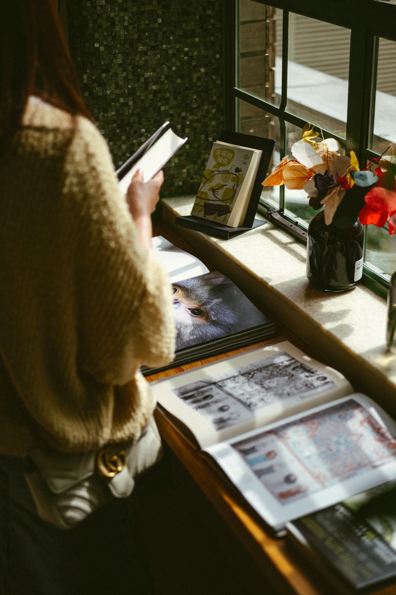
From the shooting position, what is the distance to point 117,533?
1033mm

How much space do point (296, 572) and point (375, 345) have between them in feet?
1.56

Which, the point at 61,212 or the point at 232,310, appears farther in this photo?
the point at 232,310

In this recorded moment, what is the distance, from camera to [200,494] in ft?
5.59

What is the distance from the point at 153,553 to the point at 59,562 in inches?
25.0

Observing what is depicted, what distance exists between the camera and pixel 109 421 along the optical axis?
0.87 metres

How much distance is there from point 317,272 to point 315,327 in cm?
14

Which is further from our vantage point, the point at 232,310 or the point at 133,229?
the point at 232,310

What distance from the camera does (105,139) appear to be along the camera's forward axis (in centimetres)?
177

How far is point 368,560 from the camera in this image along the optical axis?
0.79m

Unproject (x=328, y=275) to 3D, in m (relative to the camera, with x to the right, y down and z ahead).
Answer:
(0.29, -0.05, 1.29)

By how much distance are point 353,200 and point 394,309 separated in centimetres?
23

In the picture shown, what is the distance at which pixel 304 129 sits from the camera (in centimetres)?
133

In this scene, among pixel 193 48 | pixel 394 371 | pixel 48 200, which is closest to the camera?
pixel 48 200

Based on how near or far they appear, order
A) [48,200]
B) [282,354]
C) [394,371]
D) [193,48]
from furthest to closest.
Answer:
[193,48] → [282,354] → [394,371] → [48,200]

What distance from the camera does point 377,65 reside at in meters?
1.21

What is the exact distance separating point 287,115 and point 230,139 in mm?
180

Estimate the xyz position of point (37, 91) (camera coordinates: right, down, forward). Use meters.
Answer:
(-0.20, -0.25, 0.71)

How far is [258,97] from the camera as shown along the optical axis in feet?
5.55

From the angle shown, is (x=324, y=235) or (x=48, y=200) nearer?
(x=48, y=200)

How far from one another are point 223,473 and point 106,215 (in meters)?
0.48

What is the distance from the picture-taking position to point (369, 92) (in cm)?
123

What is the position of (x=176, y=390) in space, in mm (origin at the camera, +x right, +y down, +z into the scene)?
(-44, 183, 1160)
